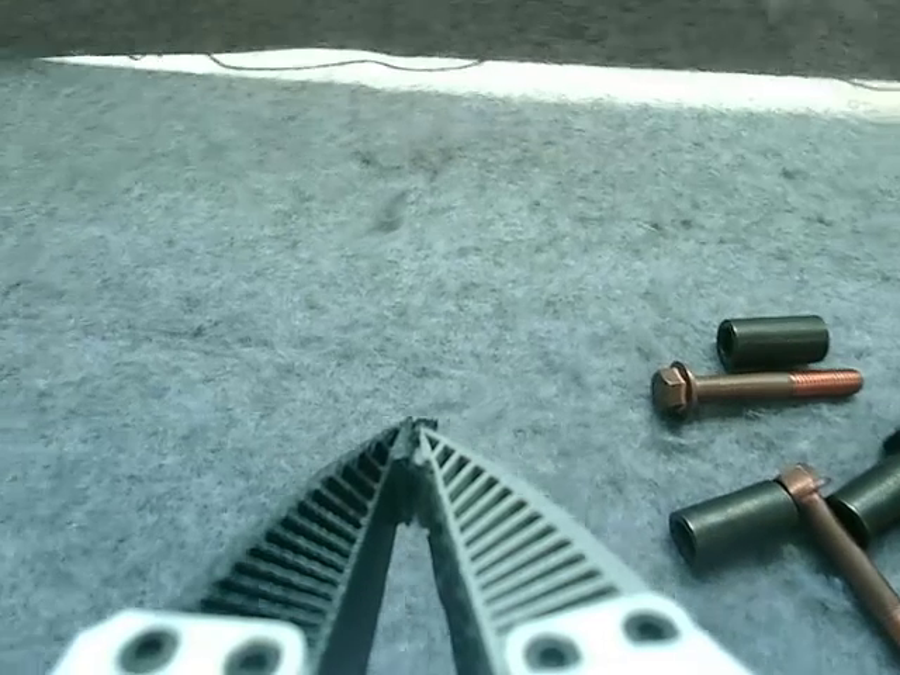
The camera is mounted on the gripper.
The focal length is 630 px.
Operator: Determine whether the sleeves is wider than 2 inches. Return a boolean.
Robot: false
